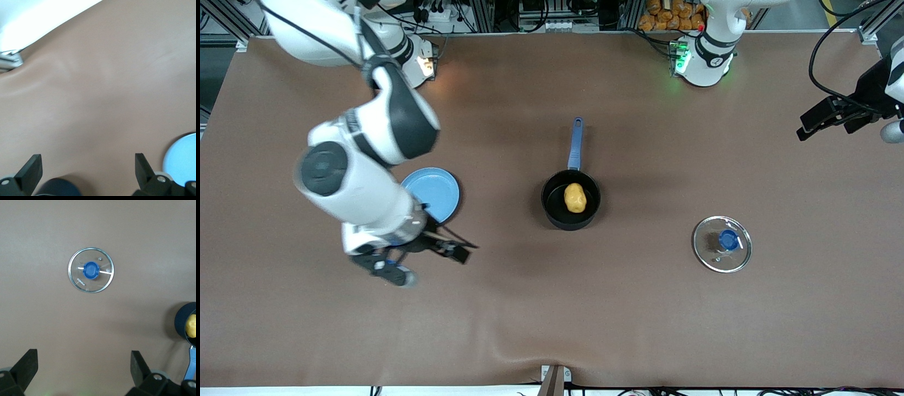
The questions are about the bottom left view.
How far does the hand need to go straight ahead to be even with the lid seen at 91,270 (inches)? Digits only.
15.7
